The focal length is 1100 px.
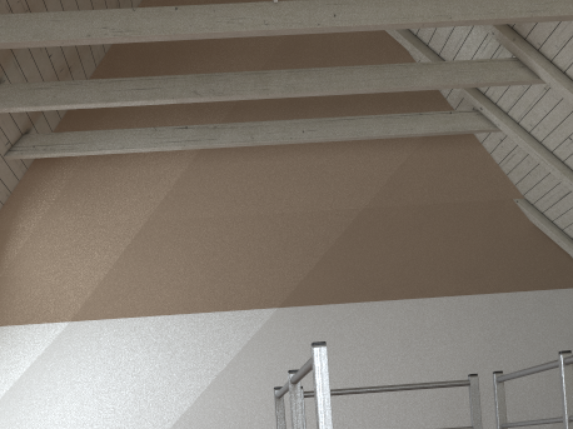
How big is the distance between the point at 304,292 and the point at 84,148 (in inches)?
52.1

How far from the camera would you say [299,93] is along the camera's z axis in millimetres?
4142

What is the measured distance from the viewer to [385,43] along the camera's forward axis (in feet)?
16.2

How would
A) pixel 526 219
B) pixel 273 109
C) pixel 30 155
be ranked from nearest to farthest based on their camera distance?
pixel 30 155 < pixel 273 109 < pixel 526 219

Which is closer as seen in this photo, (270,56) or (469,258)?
(270,56)

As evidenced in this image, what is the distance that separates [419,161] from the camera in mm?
5162

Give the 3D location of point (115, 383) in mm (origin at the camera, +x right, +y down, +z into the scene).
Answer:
(-826, 804, 5271)

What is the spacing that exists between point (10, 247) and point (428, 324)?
2.02 m

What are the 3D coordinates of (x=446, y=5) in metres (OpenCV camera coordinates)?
(0.49, -0.63, 3.59)

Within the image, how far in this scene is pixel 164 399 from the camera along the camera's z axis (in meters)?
5.27

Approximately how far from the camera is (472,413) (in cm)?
398

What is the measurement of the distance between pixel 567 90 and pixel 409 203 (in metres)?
1.25

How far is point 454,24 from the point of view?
361cm

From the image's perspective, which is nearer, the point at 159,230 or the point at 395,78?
the point at 395,78

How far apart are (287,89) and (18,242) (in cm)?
168

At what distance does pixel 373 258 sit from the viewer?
5.34 meters

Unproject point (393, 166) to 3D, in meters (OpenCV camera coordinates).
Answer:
(0.49, -0.21, 5.16)

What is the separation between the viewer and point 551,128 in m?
4.55

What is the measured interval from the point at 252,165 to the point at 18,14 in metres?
1.76

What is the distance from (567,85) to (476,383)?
1112 millimetres

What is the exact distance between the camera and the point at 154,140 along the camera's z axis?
4683mm

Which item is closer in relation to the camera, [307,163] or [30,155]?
[30,155]

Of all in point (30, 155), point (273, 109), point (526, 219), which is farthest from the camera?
point (526, 219)
